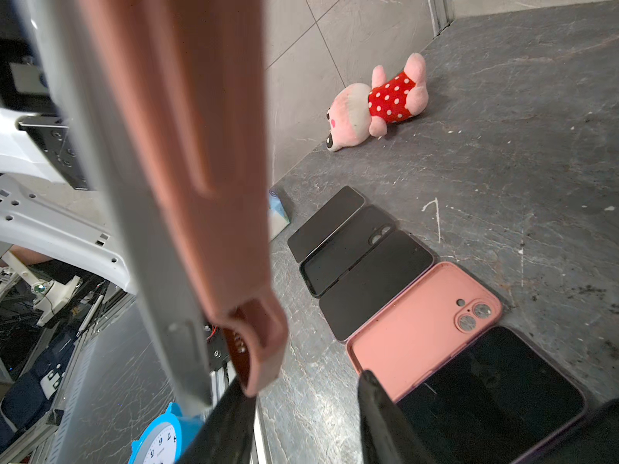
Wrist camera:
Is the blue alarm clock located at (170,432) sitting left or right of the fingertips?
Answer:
left
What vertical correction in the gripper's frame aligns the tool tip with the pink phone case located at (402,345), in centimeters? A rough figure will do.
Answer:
13 cm down
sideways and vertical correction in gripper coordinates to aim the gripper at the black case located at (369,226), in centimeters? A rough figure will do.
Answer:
9 cm right, then 8 cm down
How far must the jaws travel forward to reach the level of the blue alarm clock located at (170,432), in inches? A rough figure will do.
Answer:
5 in
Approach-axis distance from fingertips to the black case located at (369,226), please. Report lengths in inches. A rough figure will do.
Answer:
11 in
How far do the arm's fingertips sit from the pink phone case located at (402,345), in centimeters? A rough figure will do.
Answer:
21 cm
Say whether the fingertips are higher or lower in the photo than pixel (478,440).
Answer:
higher
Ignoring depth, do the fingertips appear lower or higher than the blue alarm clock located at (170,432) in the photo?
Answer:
higher
